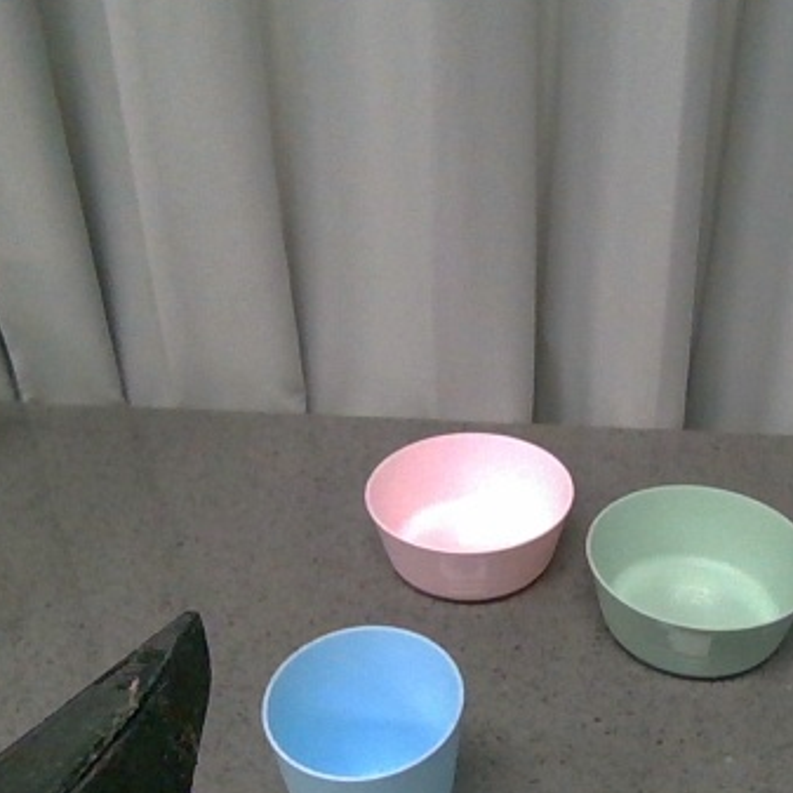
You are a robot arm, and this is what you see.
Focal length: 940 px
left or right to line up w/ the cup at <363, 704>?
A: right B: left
B
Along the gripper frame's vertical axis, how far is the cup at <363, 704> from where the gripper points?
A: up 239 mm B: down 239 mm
B
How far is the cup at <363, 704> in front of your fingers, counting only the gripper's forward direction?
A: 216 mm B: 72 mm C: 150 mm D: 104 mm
A
